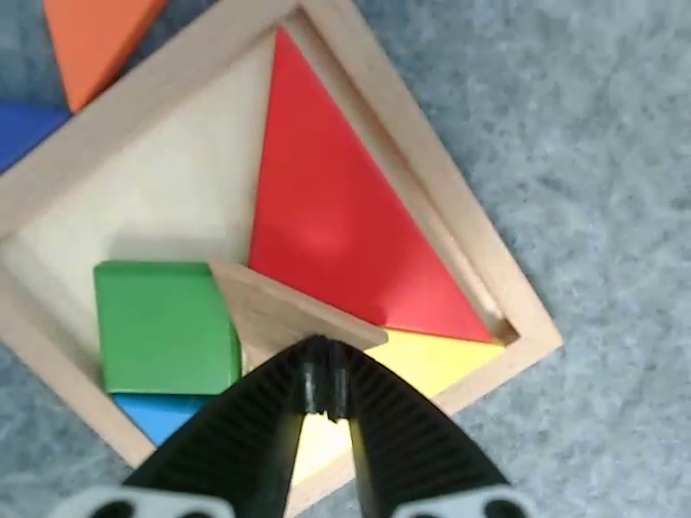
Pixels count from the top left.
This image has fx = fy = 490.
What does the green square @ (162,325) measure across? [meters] around 0.033 m
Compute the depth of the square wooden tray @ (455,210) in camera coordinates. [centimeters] around 12.5 cm
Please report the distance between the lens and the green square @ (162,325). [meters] around 0.126 m
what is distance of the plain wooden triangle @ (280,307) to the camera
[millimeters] around 124 mm
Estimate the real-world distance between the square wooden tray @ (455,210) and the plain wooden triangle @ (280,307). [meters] around 0.051 m
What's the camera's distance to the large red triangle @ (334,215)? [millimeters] around 122 mm
